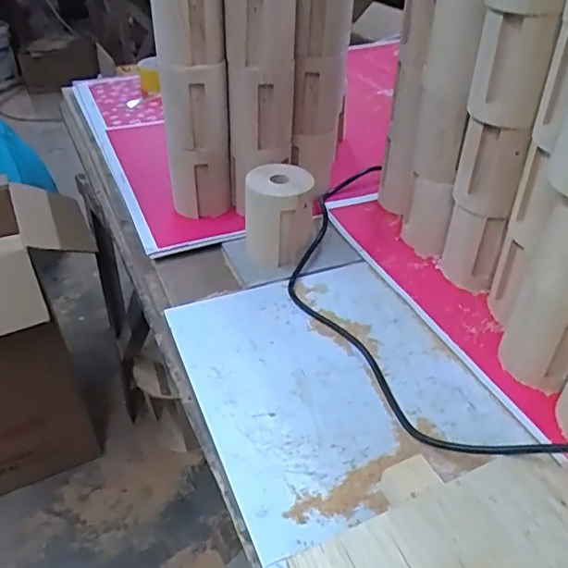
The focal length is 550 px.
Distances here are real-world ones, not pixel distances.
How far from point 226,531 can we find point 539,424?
0.700 meters

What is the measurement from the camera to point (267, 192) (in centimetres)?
63.4

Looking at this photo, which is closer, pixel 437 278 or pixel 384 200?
pixel 437 278

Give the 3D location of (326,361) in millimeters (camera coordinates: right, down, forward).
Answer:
(42, 77, 547)

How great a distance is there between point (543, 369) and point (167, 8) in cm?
56.4

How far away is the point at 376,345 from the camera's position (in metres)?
0.566

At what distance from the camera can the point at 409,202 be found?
2.369ft

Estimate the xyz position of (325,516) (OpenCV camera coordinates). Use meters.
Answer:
(0.031, 0.177, 0.418)

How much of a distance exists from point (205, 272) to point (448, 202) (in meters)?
0.304

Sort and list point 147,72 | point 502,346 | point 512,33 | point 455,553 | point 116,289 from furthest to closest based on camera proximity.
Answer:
point 147,72 → point 116,289 → point 502,346 → point 512,33 → point 455,553

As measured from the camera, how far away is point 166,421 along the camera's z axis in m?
1.313

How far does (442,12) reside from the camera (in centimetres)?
56.6

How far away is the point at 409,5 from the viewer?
25.55 inches

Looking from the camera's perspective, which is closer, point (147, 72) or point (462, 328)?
point (462, 328)

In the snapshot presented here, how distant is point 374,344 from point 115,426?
0.938 meters

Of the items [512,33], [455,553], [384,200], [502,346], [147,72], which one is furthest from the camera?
[147,72]

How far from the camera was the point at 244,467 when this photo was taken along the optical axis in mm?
451

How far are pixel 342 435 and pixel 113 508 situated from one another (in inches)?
33.62

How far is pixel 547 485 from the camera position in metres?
0.407

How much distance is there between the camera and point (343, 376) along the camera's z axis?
53.5cm

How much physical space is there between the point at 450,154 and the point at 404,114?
110 millimetres

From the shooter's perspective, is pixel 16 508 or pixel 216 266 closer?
pixel 216 266

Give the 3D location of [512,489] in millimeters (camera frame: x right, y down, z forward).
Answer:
(170, 153, 407)
